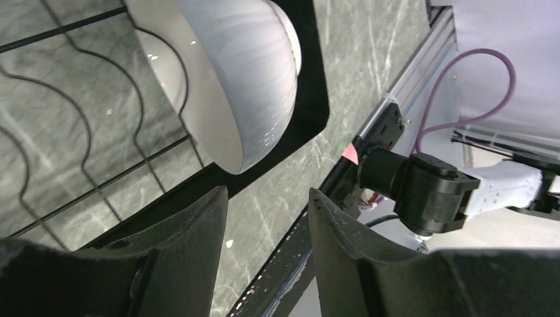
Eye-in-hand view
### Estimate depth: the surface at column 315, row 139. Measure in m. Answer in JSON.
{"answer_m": 0.349}

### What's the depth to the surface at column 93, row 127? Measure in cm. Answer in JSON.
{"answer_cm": 19.6}

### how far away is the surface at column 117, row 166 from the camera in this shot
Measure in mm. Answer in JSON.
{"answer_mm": 214}

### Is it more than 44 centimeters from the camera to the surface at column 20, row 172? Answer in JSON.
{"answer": false}

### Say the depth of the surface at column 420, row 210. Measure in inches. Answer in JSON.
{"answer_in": 12.9}

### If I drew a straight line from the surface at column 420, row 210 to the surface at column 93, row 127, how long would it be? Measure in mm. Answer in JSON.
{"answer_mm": 329}

